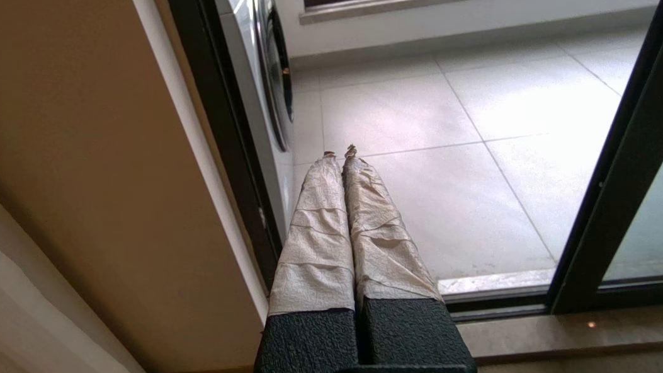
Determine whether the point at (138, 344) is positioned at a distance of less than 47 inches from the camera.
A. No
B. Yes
B.
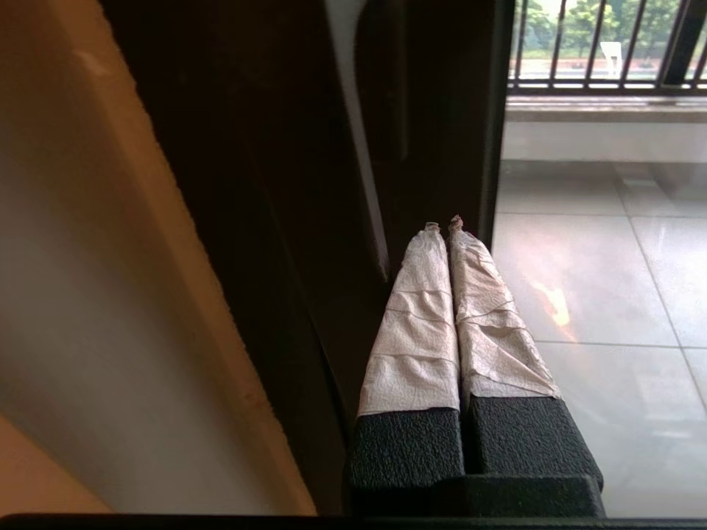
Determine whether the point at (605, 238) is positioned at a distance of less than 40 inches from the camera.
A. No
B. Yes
A.
